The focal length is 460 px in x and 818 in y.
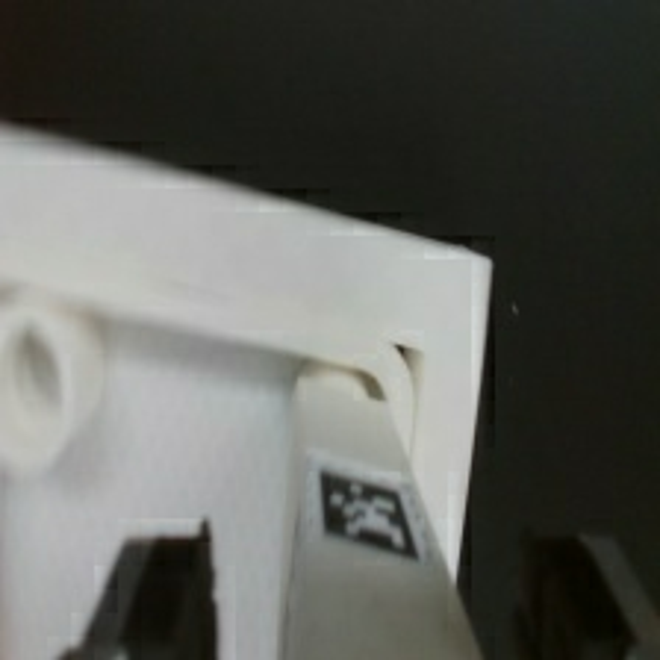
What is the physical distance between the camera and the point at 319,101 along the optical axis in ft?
0.569

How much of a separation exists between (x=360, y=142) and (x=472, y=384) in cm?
6.5

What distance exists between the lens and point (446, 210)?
18.1cm

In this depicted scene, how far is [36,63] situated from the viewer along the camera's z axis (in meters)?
0.166

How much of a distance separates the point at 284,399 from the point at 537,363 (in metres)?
0.103

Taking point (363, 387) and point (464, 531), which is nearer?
point (363, 387)

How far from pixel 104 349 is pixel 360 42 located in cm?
11.4

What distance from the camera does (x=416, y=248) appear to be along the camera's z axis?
0.507ft

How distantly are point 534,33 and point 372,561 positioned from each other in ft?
0.459

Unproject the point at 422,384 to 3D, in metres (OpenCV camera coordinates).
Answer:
(0.030, 0.012, 0.159)

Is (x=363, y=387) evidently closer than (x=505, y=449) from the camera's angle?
Yes

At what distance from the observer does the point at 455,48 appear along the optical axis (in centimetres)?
17.5

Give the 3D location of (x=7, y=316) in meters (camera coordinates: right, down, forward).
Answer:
(-0.102, -0.001, 0.145)

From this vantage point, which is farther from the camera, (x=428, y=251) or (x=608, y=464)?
(x=608, y=464)

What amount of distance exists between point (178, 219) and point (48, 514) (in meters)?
0.090

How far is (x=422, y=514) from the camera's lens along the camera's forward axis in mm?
108

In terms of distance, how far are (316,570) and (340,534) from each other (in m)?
0.020

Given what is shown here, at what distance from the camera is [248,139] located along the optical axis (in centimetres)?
17.3

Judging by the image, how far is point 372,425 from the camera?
0.465 ft

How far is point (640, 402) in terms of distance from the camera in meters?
0.194

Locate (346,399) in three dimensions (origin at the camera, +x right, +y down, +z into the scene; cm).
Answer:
(0.4, 1.4, 15.4)
